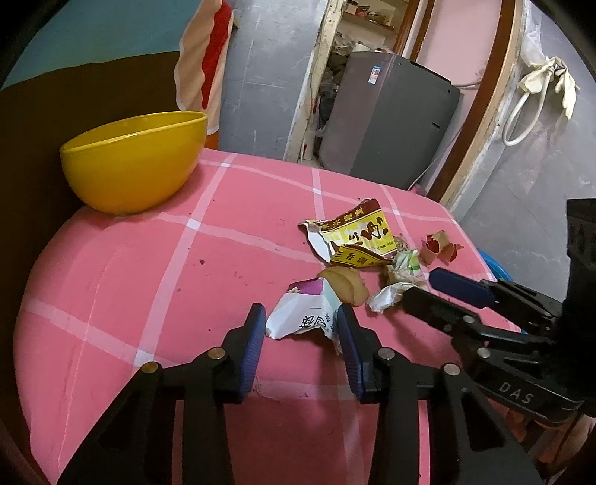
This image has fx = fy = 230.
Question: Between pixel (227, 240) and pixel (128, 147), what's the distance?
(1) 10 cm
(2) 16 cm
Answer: 1

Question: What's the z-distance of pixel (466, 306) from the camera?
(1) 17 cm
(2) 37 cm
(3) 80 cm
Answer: 1

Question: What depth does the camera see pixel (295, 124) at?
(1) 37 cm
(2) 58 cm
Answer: 2

